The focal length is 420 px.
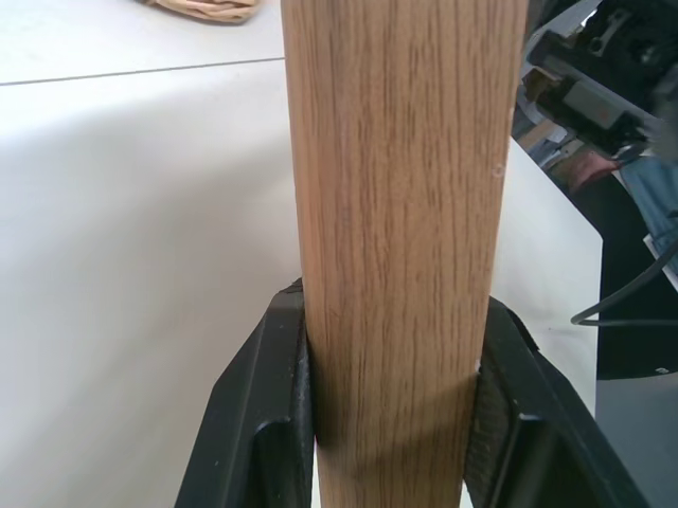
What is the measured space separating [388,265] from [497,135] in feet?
0.08

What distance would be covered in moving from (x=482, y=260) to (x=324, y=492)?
5.6 centimetres

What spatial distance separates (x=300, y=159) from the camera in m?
0.07

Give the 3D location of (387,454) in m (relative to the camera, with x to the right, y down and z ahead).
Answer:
(0.008, 0.035, 0.072)

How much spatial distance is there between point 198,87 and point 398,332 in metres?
0.23

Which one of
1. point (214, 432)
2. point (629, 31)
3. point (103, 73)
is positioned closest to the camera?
point (214, 432)

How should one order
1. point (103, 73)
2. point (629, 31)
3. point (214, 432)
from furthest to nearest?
point (103, 73) → point (629, 31) → point (214, 432)

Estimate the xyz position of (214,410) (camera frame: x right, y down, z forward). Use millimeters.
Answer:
(-18, 22, 60)

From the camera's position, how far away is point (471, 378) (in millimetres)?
67

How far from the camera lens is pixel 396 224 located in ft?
0.20

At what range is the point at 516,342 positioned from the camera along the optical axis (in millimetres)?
70

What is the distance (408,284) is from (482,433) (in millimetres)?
28

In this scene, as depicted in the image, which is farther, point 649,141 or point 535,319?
point 535,319

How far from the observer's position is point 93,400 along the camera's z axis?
13.6 centimetres

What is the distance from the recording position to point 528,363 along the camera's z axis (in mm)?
66

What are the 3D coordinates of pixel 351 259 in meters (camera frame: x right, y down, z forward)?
(0.002, 0.001, 0.061)

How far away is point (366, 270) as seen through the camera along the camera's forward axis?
2.42 inches

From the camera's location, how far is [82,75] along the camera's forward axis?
201mm

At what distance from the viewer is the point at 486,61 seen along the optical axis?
5.8cm

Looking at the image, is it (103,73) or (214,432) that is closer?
(214,432)

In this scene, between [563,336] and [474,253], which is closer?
[474,253]

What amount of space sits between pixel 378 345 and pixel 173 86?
0.734 feet

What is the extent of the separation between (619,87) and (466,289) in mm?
121
